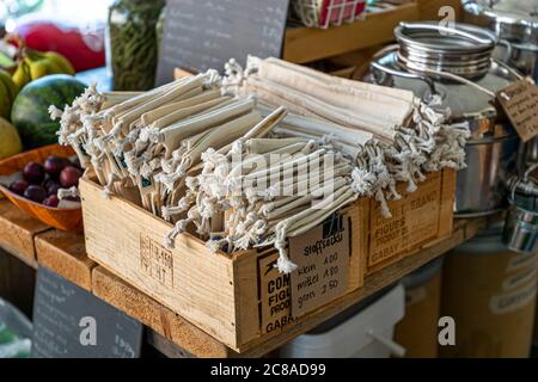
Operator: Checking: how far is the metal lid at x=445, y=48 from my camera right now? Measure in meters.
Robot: approx. 1.878 meters
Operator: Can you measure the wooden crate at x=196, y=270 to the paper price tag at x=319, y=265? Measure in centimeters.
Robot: approx. 18.0 centimeters
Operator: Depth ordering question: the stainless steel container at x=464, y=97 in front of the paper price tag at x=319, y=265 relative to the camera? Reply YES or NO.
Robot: NO
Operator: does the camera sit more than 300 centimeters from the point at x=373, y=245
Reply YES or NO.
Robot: NO
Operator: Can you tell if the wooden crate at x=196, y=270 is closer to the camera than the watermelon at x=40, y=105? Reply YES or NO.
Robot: YES
